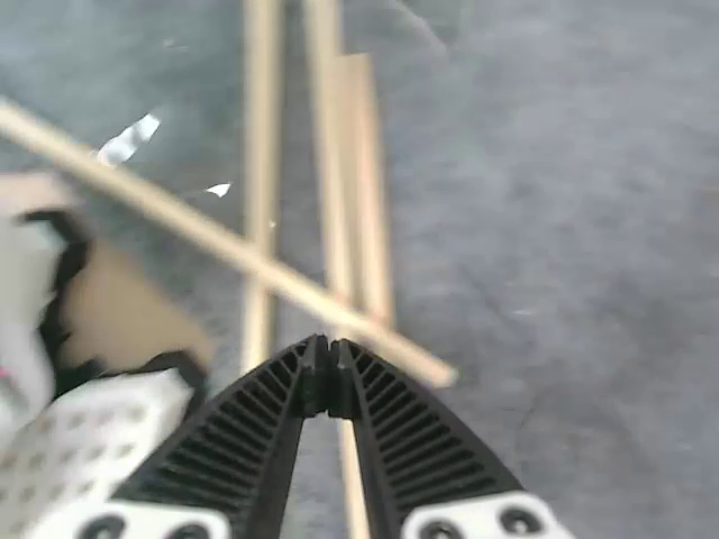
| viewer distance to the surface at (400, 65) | 13.1 centimeters. |
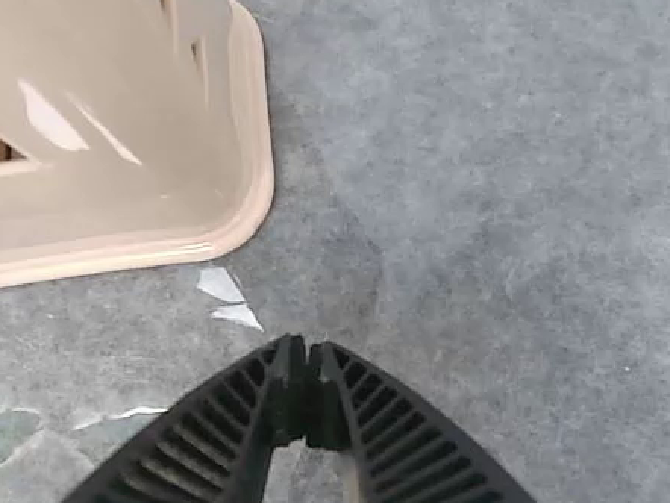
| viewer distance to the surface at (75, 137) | 10.8 centimeters. |
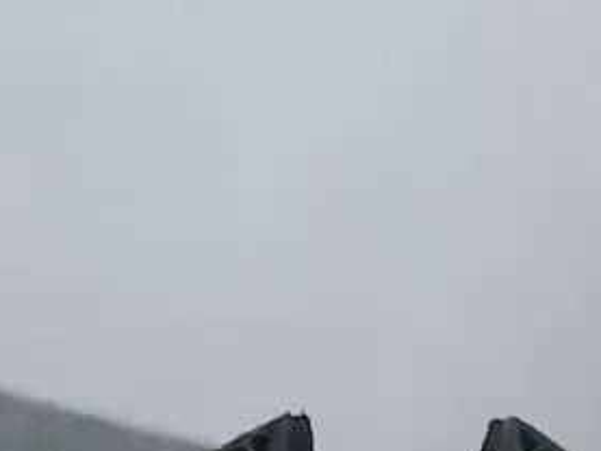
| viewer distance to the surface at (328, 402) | 53.2 centimeters. |
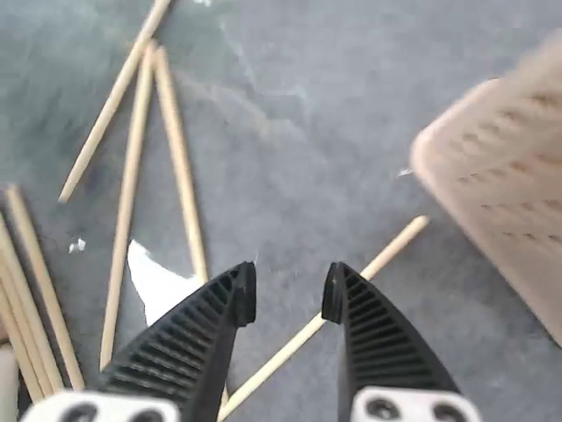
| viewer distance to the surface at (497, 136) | 12.9 centimeters. |
